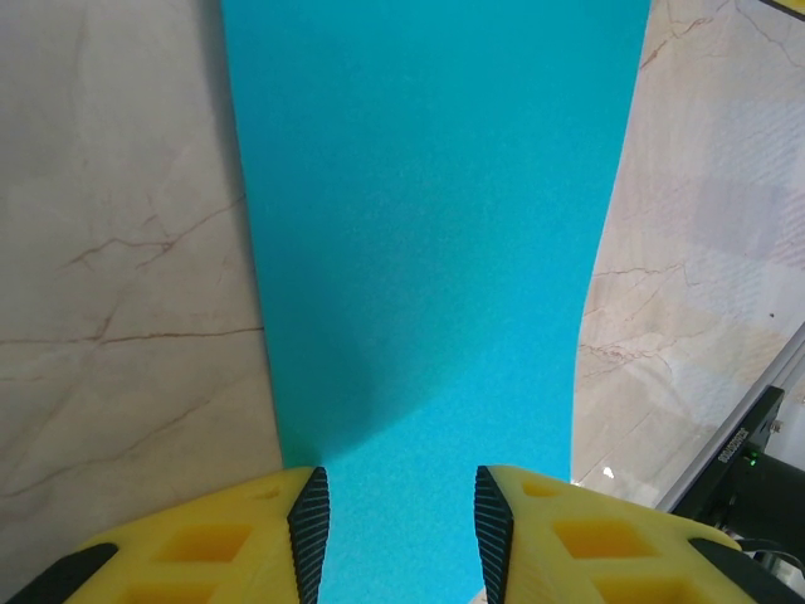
How far across, left or right, is the green light @ x=752, y=462 from the jaws?
right by 26 cm

From the hand camera, give the paper @ x=428, y=227's vertical offset from the gripper centerline.
up by 5 cm

In gripper-forward terms, how far away is the green light @ x=752, y=462 from the tips?
about 20 cm

